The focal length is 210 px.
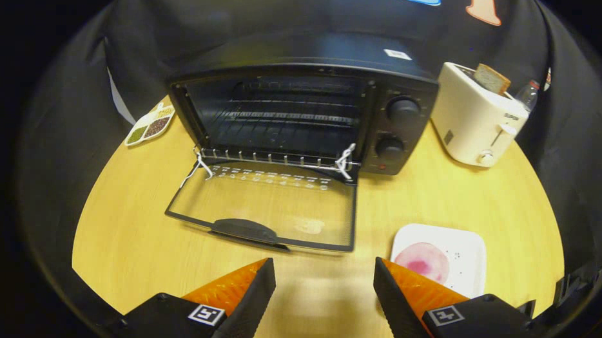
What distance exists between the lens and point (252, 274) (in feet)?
0.37

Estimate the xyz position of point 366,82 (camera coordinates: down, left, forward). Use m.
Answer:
(-0.103, -0.064, 0.188)

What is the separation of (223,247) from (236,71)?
24.9 cm

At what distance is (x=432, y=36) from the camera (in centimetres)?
42.7

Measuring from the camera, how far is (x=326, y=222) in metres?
0.26

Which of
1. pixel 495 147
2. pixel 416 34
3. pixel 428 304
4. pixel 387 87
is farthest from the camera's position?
pixel 416 34

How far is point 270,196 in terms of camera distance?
11.75 inches

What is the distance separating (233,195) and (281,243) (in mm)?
131

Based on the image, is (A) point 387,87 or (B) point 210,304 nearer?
(B) point 210,304

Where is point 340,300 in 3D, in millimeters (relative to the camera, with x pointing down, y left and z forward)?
(170, -38, 184)

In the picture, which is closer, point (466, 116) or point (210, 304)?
point (210, 304)

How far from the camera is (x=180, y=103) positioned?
256mm

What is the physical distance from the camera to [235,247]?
24.7cm

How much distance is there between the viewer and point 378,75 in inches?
6.94

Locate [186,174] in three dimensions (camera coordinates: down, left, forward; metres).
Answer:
(0.009, 0.223, 0.357)

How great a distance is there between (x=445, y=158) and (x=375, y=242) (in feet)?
0.82

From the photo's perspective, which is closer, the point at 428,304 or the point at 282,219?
the point at 428,304

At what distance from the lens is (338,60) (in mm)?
188

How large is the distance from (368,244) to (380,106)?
189 mm

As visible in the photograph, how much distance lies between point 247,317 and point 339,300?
0.511 feet

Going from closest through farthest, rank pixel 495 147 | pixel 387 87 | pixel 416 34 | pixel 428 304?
pixel 428 304
pixel 387 87
pixel 495 147
pixel 416 34

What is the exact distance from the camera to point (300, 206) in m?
0.28

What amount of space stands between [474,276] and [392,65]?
32.6 cm
